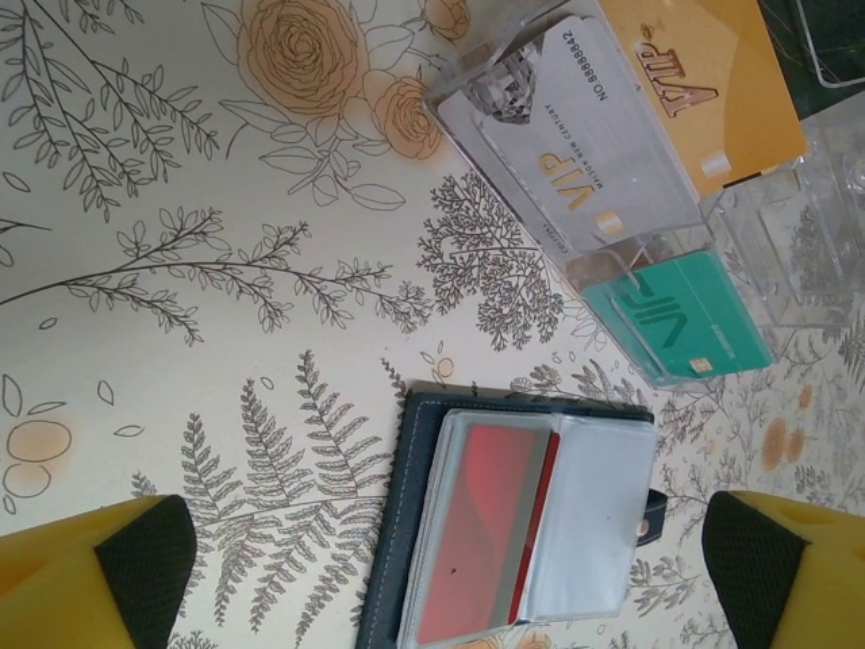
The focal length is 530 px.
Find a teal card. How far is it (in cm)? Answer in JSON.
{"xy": [680, 321], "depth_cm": 23.7}
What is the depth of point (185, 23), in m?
0.138
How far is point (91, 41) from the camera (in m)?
0.127
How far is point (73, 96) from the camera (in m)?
0.126
